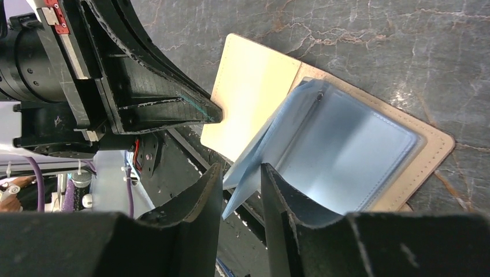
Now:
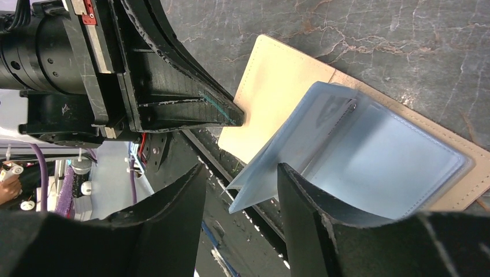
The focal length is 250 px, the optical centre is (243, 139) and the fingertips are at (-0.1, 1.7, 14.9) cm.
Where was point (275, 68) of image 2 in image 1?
[248, 66]
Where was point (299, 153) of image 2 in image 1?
[277, 147]
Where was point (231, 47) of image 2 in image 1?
[212, 50]
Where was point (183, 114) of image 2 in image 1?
[163, 114]
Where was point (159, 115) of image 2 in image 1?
[140, 117]
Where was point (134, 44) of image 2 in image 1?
[109, 49]
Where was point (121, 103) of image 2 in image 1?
[102, 107]
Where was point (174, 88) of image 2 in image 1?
[152, 89]
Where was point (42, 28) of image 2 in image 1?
[20, 40]
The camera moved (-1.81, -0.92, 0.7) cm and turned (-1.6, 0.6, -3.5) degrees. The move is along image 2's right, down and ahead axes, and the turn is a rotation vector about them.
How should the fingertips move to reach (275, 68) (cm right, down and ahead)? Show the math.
Match in image 1: (248, 66)
Lens distortion: small
Without the rotation = (248, 66) rotated by (1.6, -0.6, 3.5) degrees = (250, 59)
Parallax in x = 250 - 275 = -25 px
Pixels from centre = 250 - 243 = 7 px
Depth = (focal length * move right - pixels from centre * move ahead) / parallax = (250 * (-1.81) - 7 * 0.7) / (-25) = (-452.5 - 4.9) / (-25) = -457.4 / (-25) = 18.3 cm
Right of the camera = (x - centre x) * depth / focal length = (275 - 243) * 18.3 / 250 = 2.3 cm
Down from the camera = (y - centre y) * depth / focal length = (68 - 139) * 18.3 / 250 = -5.2 cm
From the fingertips = (right, down, depth) - fingertips = (2.3, -5.2, 18.3) - (-0.1, 1.7, 14.9) = (2.4, -6.9, 3.4) cm
Between the fingers? no
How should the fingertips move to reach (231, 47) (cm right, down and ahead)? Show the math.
Match in image 1: (212, 50)
Lens distortion: small
Without the rotation = (212, 50) rotated by (1.6, -0.6, 3.5) degrees = (215, 40)
Parallax in x = 215 - 231 = -16 px
Pixels from centre = 215 - 243 = -28 px
Depth = (focal length * move right - pixels from centre * move ahead) / parallax = (250 * (-1.81) - (-28) * 0.7) / (-16) = (-452.5 - (-19.6)) / (-16) = -432.9 / (-16) = 27.1 cm
Right of the camera = (x - centre x) * depth / focal length = (231 - 243) * 27.1 / 250 = -1.3 cm
Down from the camera = (y - centre y) * depth / focal length = (47 - 139) * 27.1 / 250 = -10.0 cm
From the fingertips = (right, down, depth) - fingertips = (-1.3, -10.0, 27.1) - (-0.1, 1.7, 14.9) = (-1.2, -11.7, 12.2) cm
Between the fingers? no
